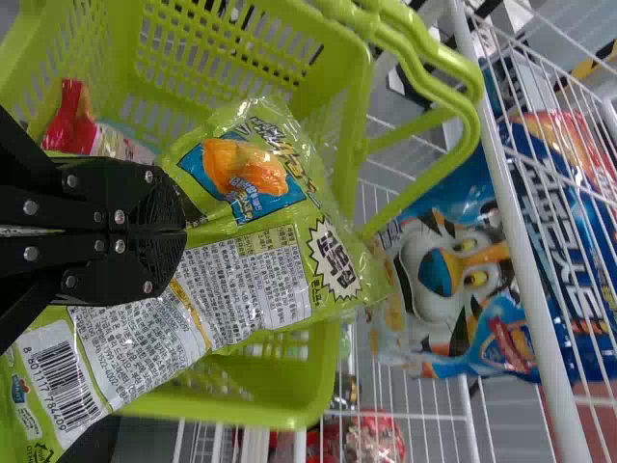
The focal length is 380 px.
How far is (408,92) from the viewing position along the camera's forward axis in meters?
2.10

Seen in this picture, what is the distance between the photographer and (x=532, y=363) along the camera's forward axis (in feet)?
1.14

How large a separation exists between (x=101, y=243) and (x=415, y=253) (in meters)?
0.36

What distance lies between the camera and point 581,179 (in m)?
0.38

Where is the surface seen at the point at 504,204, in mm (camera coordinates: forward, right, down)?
(234, 119, -15)

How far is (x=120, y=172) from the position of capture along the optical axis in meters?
0.13

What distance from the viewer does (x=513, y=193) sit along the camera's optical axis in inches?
9.33

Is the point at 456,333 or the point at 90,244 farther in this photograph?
the point at 456,333

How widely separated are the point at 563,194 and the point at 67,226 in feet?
1.33

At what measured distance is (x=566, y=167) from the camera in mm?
378

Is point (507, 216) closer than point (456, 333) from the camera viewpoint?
Yes

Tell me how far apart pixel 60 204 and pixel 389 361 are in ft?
1.40

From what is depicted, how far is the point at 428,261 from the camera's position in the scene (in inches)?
16.57

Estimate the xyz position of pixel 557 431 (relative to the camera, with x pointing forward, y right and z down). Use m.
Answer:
(0.179, 0.117, 0.097)

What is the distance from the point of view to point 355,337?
74.7 cm

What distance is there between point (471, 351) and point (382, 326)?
0.11 meters

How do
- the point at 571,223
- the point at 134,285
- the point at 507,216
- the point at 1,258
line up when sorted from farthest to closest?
the point at 571,223, the point at 507,216, the point at 134,285, the point at 1,258
